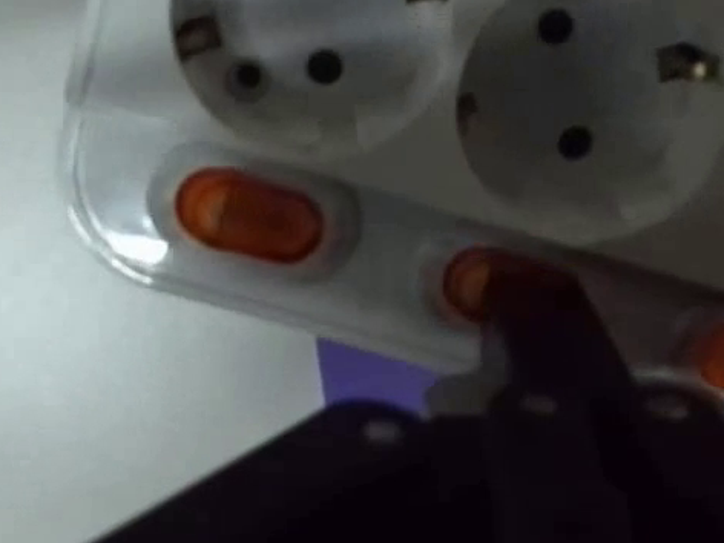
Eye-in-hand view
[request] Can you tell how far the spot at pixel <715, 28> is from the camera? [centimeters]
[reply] 16.0
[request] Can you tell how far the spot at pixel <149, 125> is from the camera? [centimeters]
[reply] 16.2
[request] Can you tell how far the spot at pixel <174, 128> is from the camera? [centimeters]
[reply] 16.2
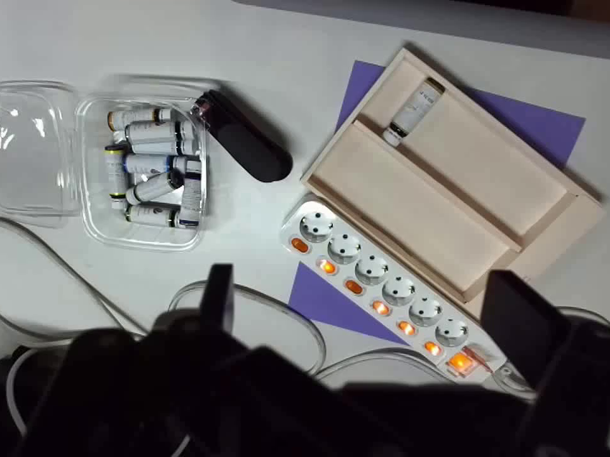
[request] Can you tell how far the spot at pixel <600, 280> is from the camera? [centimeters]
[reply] 58.4
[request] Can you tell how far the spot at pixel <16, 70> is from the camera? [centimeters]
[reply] 54.7
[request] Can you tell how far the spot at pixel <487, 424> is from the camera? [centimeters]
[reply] 8.9
